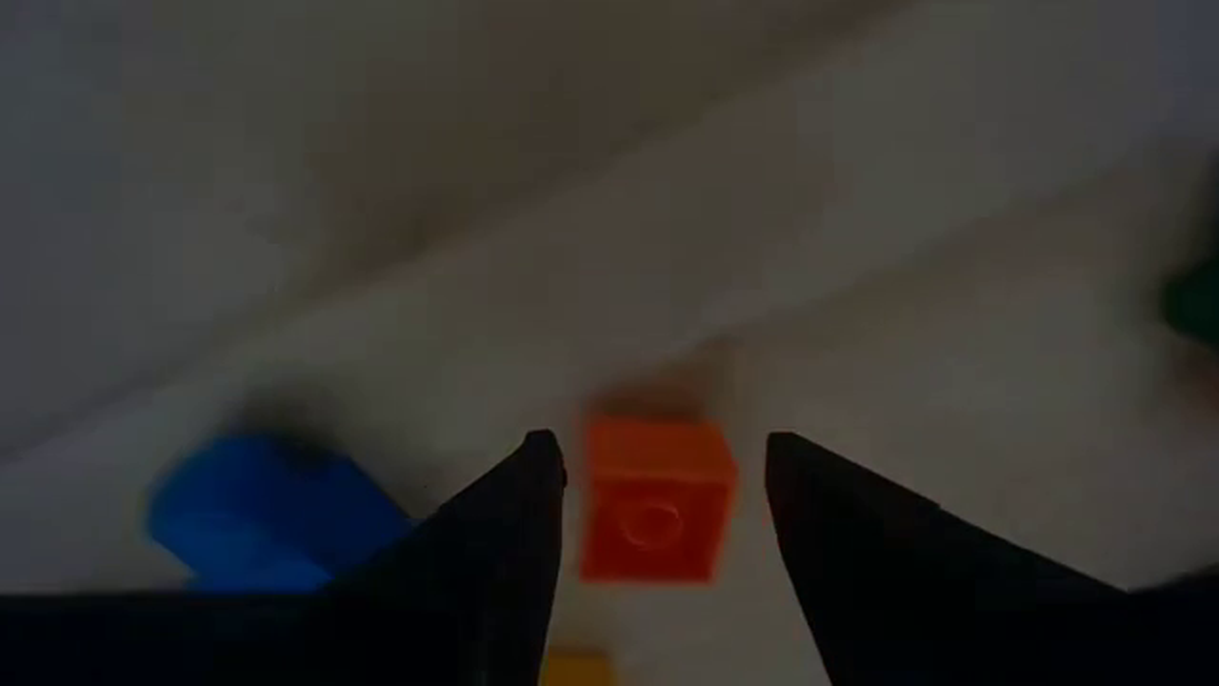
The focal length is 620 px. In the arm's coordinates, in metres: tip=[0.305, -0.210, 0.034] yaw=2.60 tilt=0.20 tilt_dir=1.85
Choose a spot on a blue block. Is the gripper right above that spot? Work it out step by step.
Blue block: pixel (267, 511)
Where the gripper would land: (635, 361)
Offset right in the picture ≈ -0.078 m
Offset up in the picture ≈ -0.016 m
Picture right, in the arm's axes = (cos(yaw), sin(yaw)) = (cos(2.60), sin(2.60)) = (-0.857, 0.516)
Picture up, in the arm's axes = (-sin(yaw), cos(yaw)) = (-0.516, -0.857)
Move = offset right · picture right + offset up · picture up = -0.078 · (-0.857, 0.516) + (-0.016) · (-0.516, -0.857) = (0.075, -0.027) m
Goal = tip + move = (0.305, -0.210) + (0.075, -0.027) = (0.380, -0.237) m
Distance to move = √(0.075² + (-0.027)²) = 0.080 m
Lined up (within 0.02 m)? 0.080 ≥ 0.02, so no
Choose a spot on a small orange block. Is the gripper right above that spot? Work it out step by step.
Small orange block: pixel (654, 500)
Where the gripper would land: (635, 361)
Offset right in the picture ≈ -0.001 m
Offset up in the picture ≈ -0.018 m
Picture right, in the arm's axes = (cos(yaw), sin(yaw)) = (cos(2.60), sin(2.60)) = (-0.857, 0.516)
Picture up, in the arm's axes = (-sin(yaw), cos(yaw)) = (-0.516, -0.857)
Move = offset right · picture right + offset up · picture up = -0.001 · (-0.857, 0.516) + (-0.018) · (-0.516, -0.857) = (0.010, 0.015) m
Goal = tip + move = (0.305, -0.210) + (0.010, 0.015) = (0.315, -0.195) m
Distance to move = √(0.010² + 0.015²) = 0.018 m
Lined up (within 0.02 m)? 0.018 < 0.02, so yes
